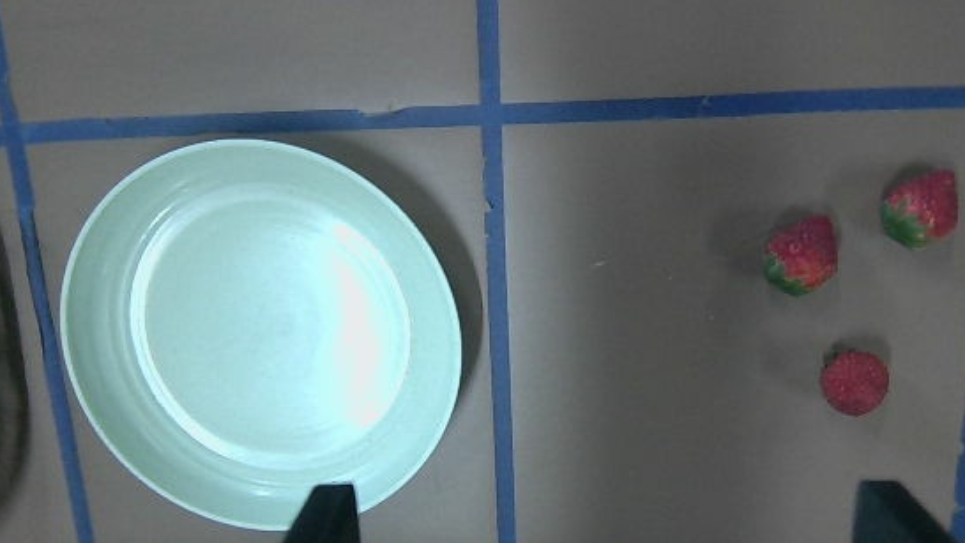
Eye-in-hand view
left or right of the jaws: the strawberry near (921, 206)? Right
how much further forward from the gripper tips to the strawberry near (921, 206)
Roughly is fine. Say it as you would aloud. Twenty-two centimetres
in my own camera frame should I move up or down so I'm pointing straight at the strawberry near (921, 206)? Up
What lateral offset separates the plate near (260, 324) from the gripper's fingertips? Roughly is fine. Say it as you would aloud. Left: sixteen centimetres
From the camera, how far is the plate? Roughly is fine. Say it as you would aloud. Forty-two centimetres
